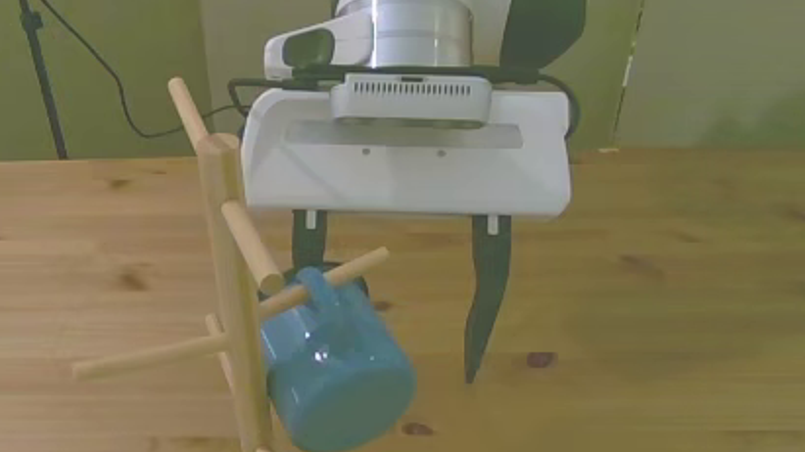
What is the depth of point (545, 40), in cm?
54.0
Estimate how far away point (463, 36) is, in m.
0.466
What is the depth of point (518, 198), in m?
0.459
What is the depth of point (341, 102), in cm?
47.1
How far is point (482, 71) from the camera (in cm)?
48.5
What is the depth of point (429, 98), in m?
0.460
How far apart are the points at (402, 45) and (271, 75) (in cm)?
8.3
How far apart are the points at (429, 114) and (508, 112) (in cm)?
4.7
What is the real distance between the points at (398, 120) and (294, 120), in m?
0.063
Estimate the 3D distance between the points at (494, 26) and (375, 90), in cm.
13.3
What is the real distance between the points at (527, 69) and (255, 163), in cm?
18.1
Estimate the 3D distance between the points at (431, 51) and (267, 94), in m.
0.101
